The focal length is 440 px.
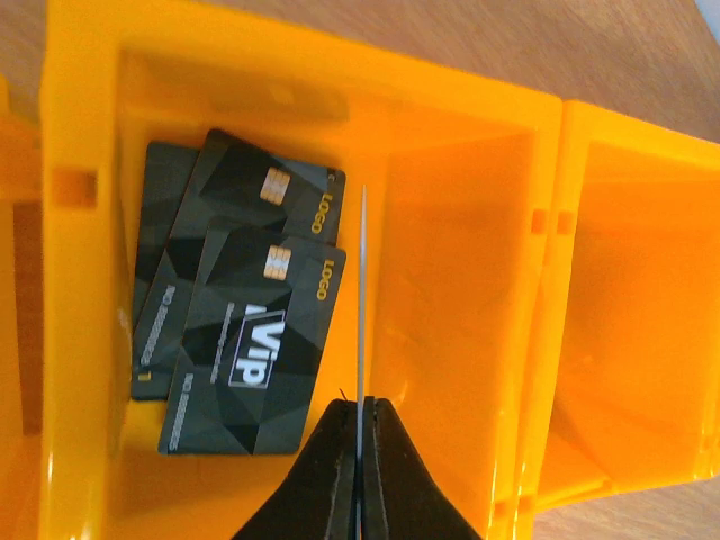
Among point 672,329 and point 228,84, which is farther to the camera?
point 672,329

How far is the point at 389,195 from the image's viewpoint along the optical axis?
18.1cm

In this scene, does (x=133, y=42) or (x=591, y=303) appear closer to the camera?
(x=133, y=42)

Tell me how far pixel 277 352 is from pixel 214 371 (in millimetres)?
23

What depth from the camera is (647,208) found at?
0.672 ft

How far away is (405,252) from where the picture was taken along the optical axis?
0.561 ft

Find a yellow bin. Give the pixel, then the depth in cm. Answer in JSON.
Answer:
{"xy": [461, 259], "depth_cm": 14.2}

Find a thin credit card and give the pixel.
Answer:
[363, 293]

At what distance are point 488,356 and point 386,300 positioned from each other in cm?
6.0

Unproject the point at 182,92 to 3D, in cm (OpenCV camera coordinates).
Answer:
(-4.3, -4.3, 10.8)

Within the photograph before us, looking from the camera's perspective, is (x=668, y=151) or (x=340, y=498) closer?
(x=340, y=498)

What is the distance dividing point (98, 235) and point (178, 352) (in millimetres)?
84

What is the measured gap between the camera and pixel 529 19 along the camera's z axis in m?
0.21

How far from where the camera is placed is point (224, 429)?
16.1 centimetres

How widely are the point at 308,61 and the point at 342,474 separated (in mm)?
76

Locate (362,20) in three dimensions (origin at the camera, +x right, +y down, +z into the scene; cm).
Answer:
(0.2, -9.6, 17.1)

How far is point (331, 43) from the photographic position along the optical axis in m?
0.09

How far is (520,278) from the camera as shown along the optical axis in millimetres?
124

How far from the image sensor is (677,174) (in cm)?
17.5
